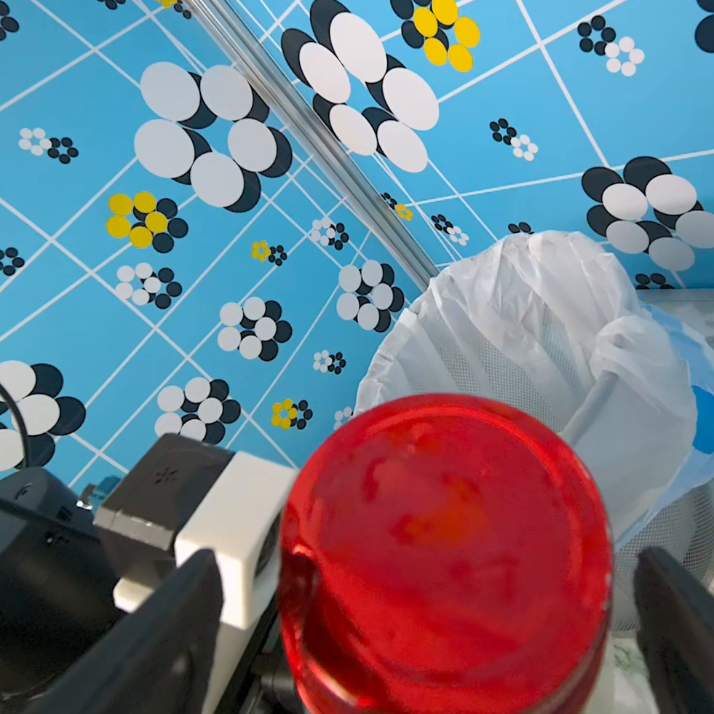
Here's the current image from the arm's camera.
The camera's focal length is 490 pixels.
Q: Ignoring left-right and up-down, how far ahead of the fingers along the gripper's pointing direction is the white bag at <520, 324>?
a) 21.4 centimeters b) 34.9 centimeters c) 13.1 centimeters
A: b)
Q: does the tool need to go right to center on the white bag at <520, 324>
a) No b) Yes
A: b)
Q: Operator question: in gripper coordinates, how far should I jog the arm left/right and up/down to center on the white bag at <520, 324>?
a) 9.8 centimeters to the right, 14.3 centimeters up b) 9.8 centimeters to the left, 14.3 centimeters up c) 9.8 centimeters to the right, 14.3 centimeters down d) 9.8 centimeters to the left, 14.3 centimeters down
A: c)
